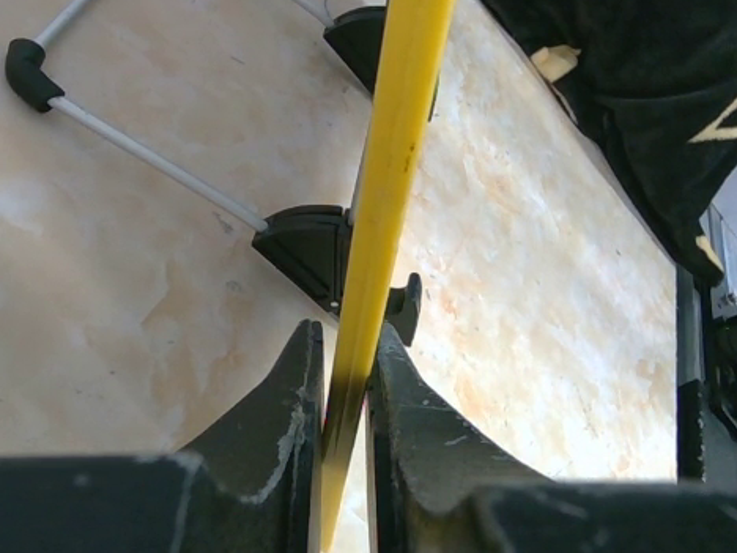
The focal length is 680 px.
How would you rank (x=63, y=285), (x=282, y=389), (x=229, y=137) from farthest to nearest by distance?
(x=229, y=137), (x=63, y=285), (x=282, y=389)

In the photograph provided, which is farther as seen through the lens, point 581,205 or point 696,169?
point 696,169

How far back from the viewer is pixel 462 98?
461mm

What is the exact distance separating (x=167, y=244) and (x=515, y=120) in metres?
0.354

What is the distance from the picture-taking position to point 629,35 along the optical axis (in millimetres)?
569

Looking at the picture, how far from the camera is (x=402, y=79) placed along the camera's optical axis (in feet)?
0.266

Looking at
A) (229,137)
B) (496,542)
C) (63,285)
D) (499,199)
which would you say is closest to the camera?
(496,542)

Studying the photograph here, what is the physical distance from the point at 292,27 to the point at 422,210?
0.383 feet

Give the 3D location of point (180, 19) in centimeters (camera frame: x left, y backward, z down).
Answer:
(8.1, -28.4, -11.0)

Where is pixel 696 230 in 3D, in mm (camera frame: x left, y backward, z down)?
(-309, -647, -44)

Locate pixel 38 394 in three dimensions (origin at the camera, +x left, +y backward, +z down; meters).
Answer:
(0.088, -0.179, 0.031)

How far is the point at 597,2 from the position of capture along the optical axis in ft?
1.847

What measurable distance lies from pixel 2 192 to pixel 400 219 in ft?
0.493

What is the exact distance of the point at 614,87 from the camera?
0.599 metres

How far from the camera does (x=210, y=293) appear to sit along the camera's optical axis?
23.5 centimetres

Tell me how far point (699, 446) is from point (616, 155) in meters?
0.274

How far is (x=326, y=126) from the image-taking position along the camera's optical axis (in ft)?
1.081

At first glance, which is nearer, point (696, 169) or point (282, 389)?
point (282, 389)

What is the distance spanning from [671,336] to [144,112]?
0.459m

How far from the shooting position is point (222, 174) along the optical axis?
26.5 cm

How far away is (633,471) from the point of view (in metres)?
0.406

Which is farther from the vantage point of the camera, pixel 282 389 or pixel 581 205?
pixel 581 205

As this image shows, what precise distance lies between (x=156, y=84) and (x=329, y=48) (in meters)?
0.131
